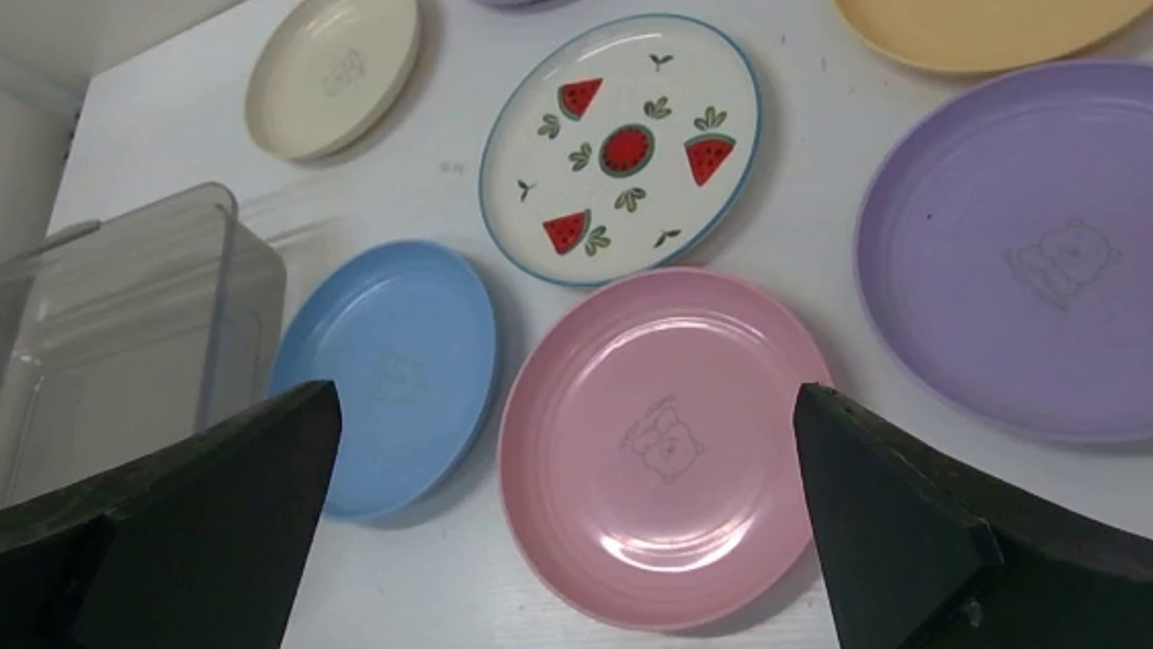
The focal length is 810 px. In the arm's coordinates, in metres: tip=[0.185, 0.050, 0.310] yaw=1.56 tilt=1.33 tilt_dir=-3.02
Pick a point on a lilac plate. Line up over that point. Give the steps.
Lilac plate: pixel (1047, 224)
Where the gripper would land: (869, 564)
Error right in the picture ≈ 0.110 m
Error up in the picture ≈ 0.160 m
Picture right, in the arm's axes = (cos(yaw), sin(yaw)) = (cos(1.56), sin(1.56)) = (0.011, 1.000)
Picture up, in the arm's axes = (-sin(yaw), cos(yaw)) = (-1.000, 0.011)
Move = error right · picture right + error up · picture up = 0.110 · (0.011, 1.000) + 0.160 · (-1.000, 0.011) = (-0.159, 0.112) m
Target = tip + move = (0.185, 0.050) + (-0.159, 0.112) = (0.026, 0.162) m
Length of the move = √((-0.159)² + 0.112²) = 0.194 m
Already lined up (within 0.02 m)? 0.194 ≥ 0.02, so no
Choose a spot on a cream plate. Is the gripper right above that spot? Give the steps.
Cream plate: pixel (619, 154)
Where the gripper would land: (869, 564)
Error right in the picture ≈ -0.128 m
Error up in the picture ≈ 0.273 m
Picture right, in the arm's axes = (cos(yaw), sin(yaw)) = (cos(1.56), sin(1.56)) = (0.011, 1.000)
Picture up, in the arm's axes = (-sin(yaw), cos(yaw)) = (-1.000, 0.011)
Move = error right · picture right + error up · picture up = -0.128 · (0.011, 1.000) + 0.273 · (-1.000, 0.011) = (-0.274, -0.125) m
Target = tip + move = (0.185, 0.050) + (-0.274, -0.125) = (-0.089, -0.075) m
Length of the move = √((-0.274)² + (-0.125)²) = 0.301 m
Lined up (within 0.02 m)? 0.301 ≥ 0.02, so no
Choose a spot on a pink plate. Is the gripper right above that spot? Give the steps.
Pink plate: pixel (654, 506)
Where the gripper would land: (869, 564)
Error right in the picture ≈ -0.111 m
Error up in the picture ≈ 0.037 m
Picture right, in the arm's axes = (cos(yaw), sin(yaw)) = (cos(1.56), sin(1.56)) = (0.011, 1.000)
Picture up, in the arm's axes = (-sin(yaw), cos(yaw)) = (-1.000, 0.011)
Move = error right · picture right + error up · picture up = -0.111 · (0.011, 1.000) + 0.037 · (-1.000, 0.011) = (-0.038, -0.111) m
Target = tip + move = (0.185, 0.050) + (-0.038, -0.111) = (0.147, -0.061) m
Length of the move = √((-0.038)² + (-0.111)²) = 0.117 m
Lined up (within 0.02 m)? 0.117 ≥ 0.02, so no
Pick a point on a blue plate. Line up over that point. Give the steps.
Blue plate: pixel (400, 328)
Where the gripper would land: (869, 564)
Error right in the picture ≈ -0.302 m
Error up in the picture ≈ 0.175 m
Picture right, in the arm's axes = (cos(yaw), sin(yaw)) = (cos(1.56), sin(1.56)) = (0.011, 1.000)
Picture up, in the arm's axes = (-sin(yaw), cos(yaw)) = (-1.000, 0.011)
Move = error right · picture right + error up · picture up = -0.302 · (0.011, 1.000) + 0.175 · (-1.000, 0.011) = (-0.178, -0.300) m
Target = tip + move = (0.185, 0.050) + (-0.178, -0.300) = (0.007, -0.250) m
Length of the move = √((-0.178)² + (-0.300)²) = 0.349 m
Already lined up (within 0.02 m)? 0.349 ≥ 0.02, so no
